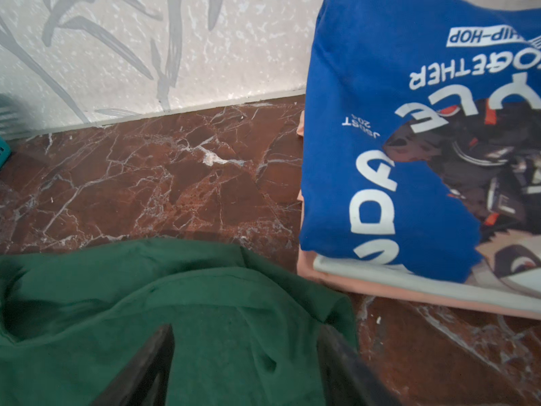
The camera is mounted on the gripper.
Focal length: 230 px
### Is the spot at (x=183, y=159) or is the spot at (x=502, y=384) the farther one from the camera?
the spot at (x=183, y=159)

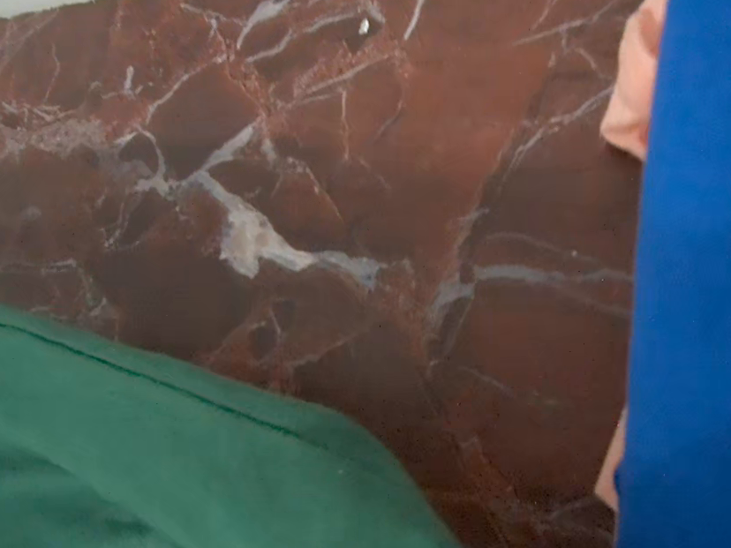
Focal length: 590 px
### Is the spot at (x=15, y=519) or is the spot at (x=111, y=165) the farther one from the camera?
the spot at (x=111, y=165)

